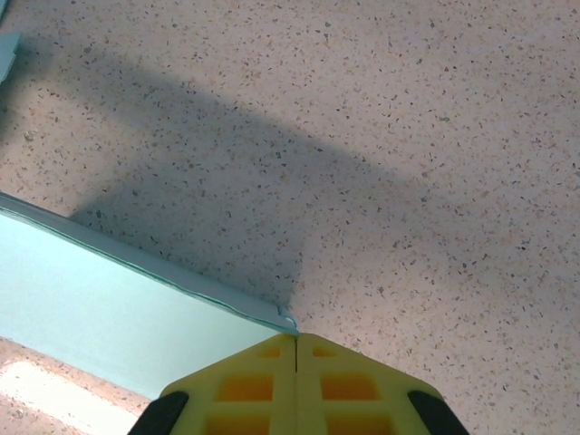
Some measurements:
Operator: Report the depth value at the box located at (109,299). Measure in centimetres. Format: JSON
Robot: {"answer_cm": 11.9}
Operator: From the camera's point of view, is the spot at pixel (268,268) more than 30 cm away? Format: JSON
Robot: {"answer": false}
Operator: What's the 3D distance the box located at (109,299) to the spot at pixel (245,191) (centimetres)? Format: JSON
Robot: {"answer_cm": 12.9}
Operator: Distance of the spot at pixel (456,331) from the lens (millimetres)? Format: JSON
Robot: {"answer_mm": 227}
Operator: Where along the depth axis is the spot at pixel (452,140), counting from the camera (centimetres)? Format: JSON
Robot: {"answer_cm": 24.7}
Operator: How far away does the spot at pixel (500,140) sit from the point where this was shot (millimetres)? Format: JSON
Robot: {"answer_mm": 249}
